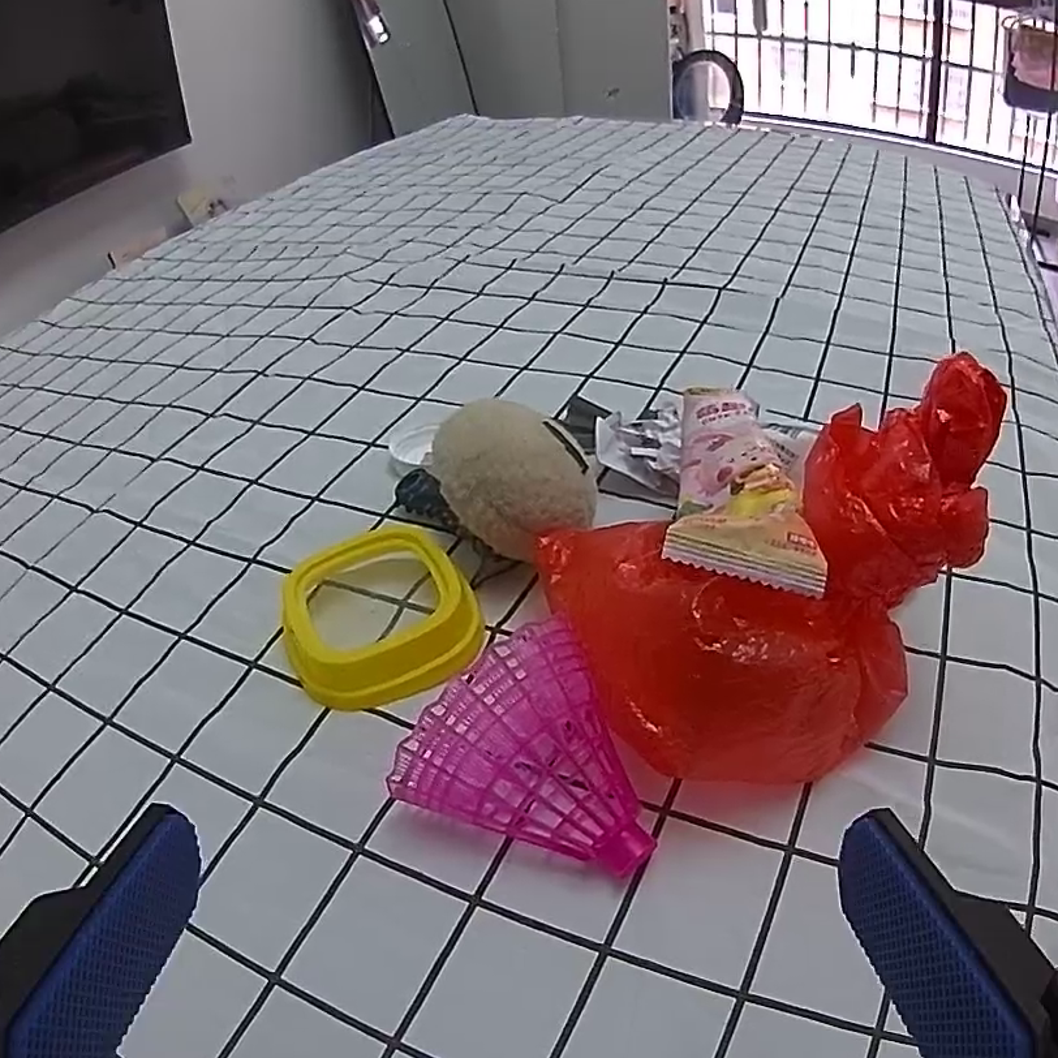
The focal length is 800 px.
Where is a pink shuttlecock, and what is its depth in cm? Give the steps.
Location: (516, 755)
Edge pixels: (513, 835), (578, 645)
Size in pixels = sqrt((578 - 513)**2 + (835 - 645)**2) = 201 px
Actual size ~ 5.6 cm
Distance from the camera = focal length * actual size / size in pixels = 800 * 5.6 / 201 = 22.3 cm
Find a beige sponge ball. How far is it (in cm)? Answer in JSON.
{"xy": [516, 478], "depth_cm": 27.2}
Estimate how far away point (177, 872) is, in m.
0.10
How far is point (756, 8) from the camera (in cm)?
301.6
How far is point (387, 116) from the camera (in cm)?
190.7
